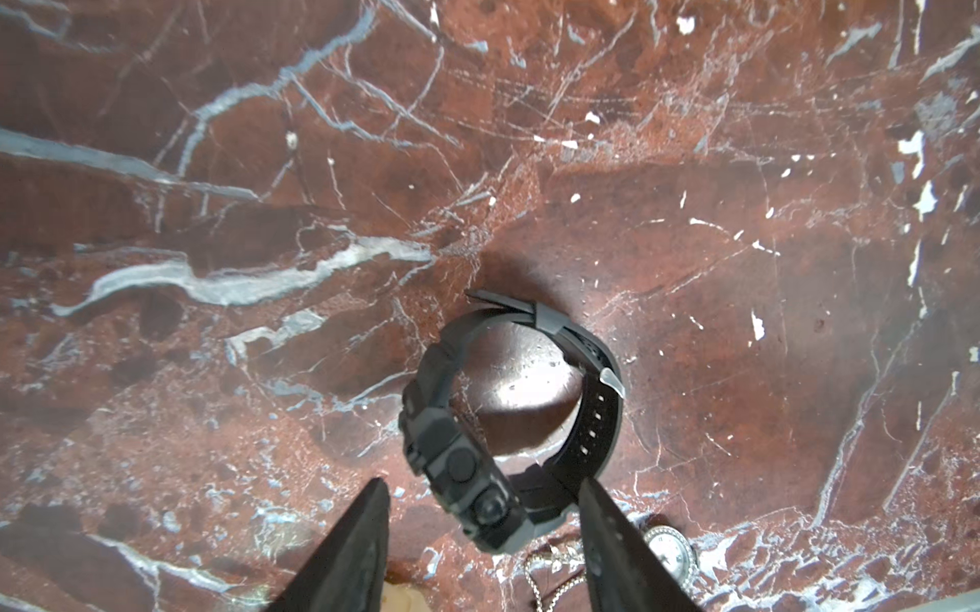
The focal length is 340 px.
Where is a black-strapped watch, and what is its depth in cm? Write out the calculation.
Position in the image: (505, 508)
Edge pixels: (444, 508), (575, 324)
Size in pixels = √((575 − 444)² + (508 − 324)²) = 226 px
Physical size ≈ 6.4 cm
Depth = focal length × physical size / size in pixels = 340 × 6.4 / 226 = 9.6 cm
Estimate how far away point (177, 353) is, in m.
0.123
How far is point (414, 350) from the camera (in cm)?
13.2
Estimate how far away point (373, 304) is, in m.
0.127
